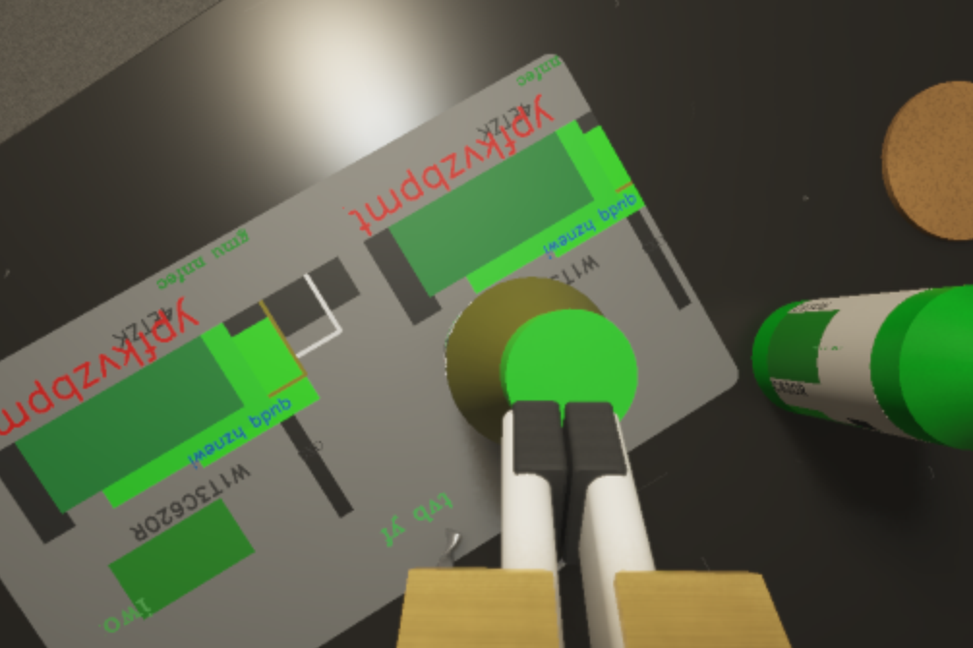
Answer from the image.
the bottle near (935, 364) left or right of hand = right
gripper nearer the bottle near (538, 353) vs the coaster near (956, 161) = bottle
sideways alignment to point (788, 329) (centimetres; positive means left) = -13.8
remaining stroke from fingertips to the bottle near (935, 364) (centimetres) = 9.8
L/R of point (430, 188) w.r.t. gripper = left
